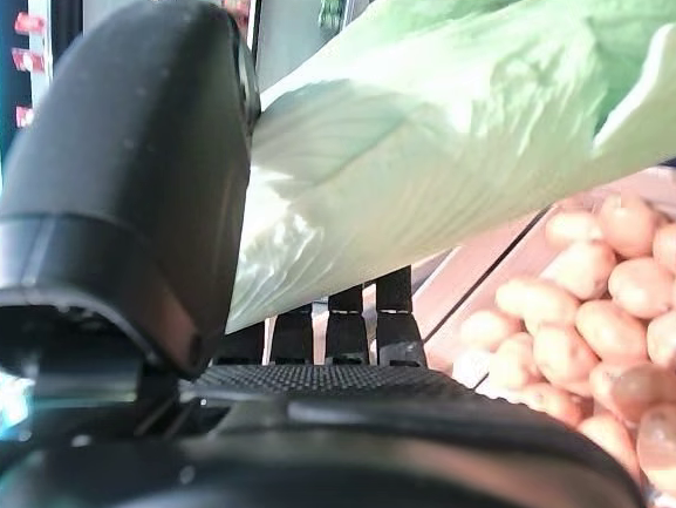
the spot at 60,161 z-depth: 5.0 cm
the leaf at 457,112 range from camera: 11.1 cm
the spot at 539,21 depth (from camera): 11.4 cm
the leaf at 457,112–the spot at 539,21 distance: 3.8 cm
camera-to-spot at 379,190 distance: 10.7 cm
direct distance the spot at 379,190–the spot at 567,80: 6.3 cm
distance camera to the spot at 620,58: 11.0 cm
